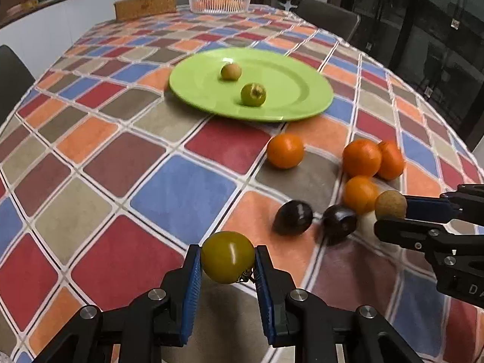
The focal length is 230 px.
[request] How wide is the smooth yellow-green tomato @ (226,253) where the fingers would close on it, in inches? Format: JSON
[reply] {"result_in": 1.1}
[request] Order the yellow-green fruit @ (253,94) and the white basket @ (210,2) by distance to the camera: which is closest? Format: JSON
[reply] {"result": "yellow-green fruit"}
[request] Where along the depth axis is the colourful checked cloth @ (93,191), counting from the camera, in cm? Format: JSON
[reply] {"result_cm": 18.4}
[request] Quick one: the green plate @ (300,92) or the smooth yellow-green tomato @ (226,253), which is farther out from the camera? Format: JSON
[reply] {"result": "green plate"}
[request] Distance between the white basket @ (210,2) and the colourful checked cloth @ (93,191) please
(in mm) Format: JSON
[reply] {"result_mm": 863}
